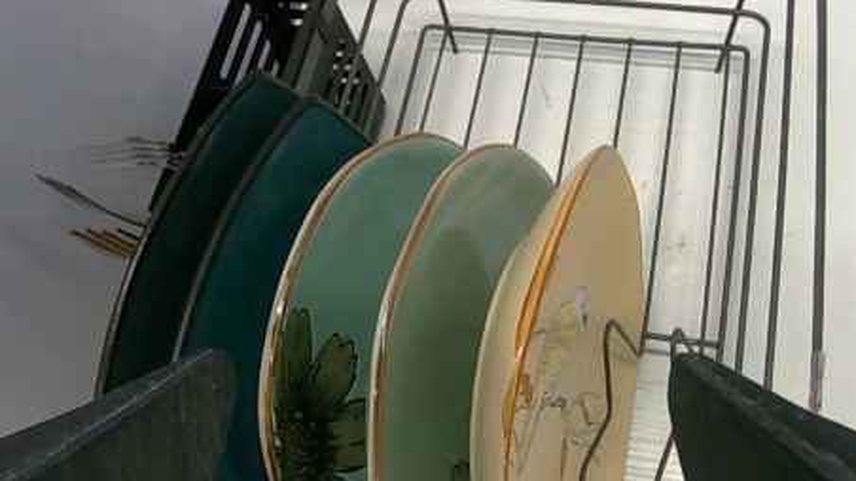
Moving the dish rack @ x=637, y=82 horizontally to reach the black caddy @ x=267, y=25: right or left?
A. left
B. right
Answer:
A
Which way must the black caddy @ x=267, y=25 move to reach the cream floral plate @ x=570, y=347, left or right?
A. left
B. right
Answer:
B
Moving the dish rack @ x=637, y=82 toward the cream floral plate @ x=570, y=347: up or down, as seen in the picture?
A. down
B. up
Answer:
A
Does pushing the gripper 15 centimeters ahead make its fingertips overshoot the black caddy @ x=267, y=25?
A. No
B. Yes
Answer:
A
